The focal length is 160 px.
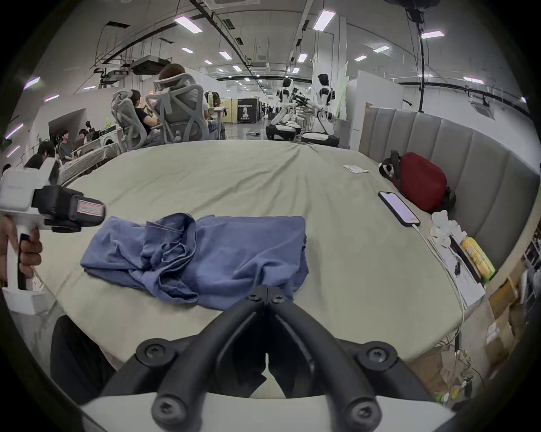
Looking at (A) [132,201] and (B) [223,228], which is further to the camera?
(A) [132,201]

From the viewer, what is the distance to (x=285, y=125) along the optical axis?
11.530 feet

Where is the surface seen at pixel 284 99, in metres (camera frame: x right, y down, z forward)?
(0.310, -2.566, 2.911)

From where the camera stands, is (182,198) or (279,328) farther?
(182,198)

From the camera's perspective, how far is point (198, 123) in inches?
43.93

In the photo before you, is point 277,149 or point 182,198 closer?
point 182,198

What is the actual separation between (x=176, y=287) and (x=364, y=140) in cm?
119.3

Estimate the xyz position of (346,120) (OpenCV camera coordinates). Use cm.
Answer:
(156.1, -197.4, 268.7)

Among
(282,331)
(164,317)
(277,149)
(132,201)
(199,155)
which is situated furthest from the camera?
(277,149)

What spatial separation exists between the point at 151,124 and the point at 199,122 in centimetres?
64.8

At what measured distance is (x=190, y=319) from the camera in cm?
14.5

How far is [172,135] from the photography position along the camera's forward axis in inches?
42.93

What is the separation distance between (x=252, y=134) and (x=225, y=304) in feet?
15.178

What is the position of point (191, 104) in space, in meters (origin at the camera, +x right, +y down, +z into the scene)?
(-0.600, -0.846, 0.928)

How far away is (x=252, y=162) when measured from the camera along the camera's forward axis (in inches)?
22.65

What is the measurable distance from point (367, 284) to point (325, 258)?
7.8cm

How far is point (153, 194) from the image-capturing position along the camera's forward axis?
363 mm

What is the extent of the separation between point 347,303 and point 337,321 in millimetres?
30

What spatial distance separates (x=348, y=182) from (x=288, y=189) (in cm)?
23.4

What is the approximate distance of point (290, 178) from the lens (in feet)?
1.547

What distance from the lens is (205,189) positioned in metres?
0.393

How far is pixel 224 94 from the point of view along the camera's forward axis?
221.45 inches

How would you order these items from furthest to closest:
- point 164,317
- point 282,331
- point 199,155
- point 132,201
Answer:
point 199,155 > point 132,201 > point 164,317 > point 282,331
